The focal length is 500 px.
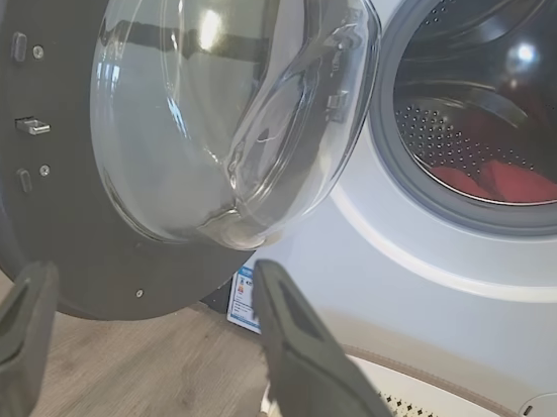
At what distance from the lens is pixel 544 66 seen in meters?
0.586

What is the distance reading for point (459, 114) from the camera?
0.636 metres

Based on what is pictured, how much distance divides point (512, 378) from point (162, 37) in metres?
0.641

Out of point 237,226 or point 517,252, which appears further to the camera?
point 517,252

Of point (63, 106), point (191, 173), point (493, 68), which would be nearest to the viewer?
point (63, 106)

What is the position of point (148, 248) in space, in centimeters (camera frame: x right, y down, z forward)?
(-11.6, 3.7, 43.3)

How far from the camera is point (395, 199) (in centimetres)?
70.0

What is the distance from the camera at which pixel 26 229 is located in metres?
0.313

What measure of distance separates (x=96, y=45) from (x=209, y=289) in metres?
0.314

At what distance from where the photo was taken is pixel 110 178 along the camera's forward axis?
1.174 ft

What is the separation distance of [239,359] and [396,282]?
296 millimetres

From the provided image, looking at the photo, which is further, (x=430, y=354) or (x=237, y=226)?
(x=430, y=354)

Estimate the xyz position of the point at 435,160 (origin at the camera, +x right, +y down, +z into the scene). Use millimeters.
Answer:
(188, -59, 664)

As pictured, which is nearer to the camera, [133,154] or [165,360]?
[133,154]

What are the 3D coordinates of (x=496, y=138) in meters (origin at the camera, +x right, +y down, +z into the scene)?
(0.245, -0.080, 0.631)

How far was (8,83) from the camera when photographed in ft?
0.886

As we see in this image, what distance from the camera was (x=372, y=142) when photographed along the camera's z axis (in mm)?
678

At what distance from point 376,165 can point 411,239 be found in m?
0.114

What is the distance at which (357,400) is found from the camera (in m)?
0.065

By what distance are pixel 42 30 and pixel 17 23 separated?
0.055 feet

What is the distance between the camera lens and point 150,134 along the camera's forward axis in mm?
347

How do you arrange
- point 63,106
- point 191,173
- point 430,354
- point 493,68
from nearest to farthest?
point 63,106, point 191,173, point 493,68, point 430,354

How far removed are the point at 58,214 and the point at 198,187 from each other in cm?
10.8
